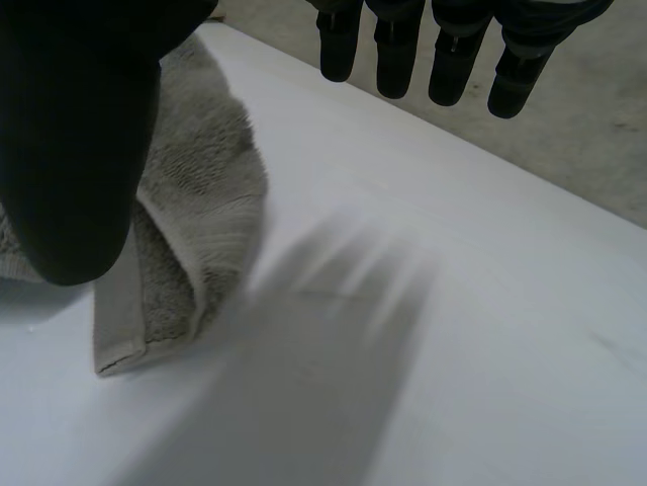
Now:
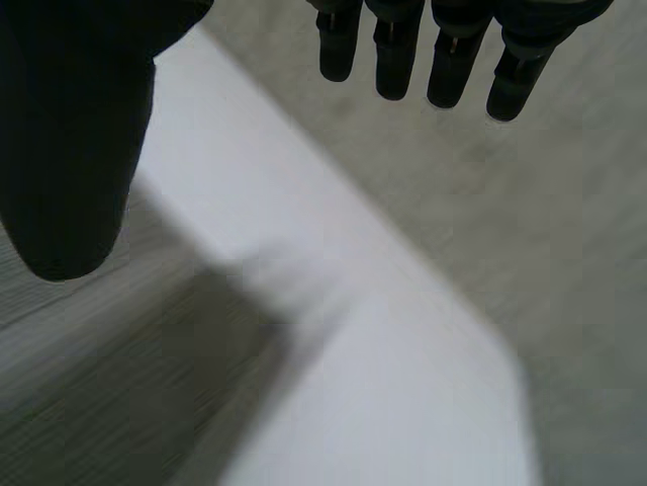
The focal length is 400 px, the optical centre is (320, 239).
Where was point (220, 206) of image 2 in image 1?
[453, 213]
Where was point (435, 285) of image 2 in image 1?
[624, 226]
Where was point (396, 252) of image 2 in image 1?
[576, 207]
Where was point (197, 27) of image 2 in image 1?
[313, 68]
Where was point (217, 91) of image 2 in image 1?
[370, 117]
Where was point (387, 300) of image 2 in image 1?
[604, 252]
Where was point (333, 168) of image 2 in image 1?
[479, 149]
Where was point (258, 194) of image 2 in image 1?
[463, 194]
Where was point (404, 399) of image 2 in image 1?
out of view
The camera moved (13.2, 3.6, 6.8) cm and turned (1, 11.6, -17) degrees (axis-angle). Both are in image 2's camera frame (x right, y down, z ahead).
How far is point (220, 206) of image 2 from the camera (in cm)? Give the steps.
Match in image 1: (453, 213)
Lens distortion: small
Corrected for the turn = (453, 213) rotated by (-1, -11.6, 17) degrees = (369, 248)
Disparity in x = 369 - 220 = 149 px
Pixels from centre = 369 - 320 = 49 px
Depth = (focal length * move right - pixels from centre * move ahead) / disparity = (400 * 13.2 - 49 * 6.8) / 149 = (5280 - 333.2) / 149 = 4946.8 / 149 = 33.2 cm
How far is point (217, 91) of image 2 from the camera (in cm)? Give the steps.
Match in image 1: (370, 117)
Lens distortion: small
Corrected for the turn = (370, 117) rotated by (-1, -11.6, 17) degrees = (322, 134)
Disparity in x = 322 - 217 = 105 px
Pixels from centre = 322 - 320 = 2 px
Depth = (focal length * move right - pixels from centre * move ahead) / disparity = (400 * 13.2 - 2 * 6.8) / 105 = (5280 - 13.6) / 105 = 5266.4 / 105 = 50.2 cm
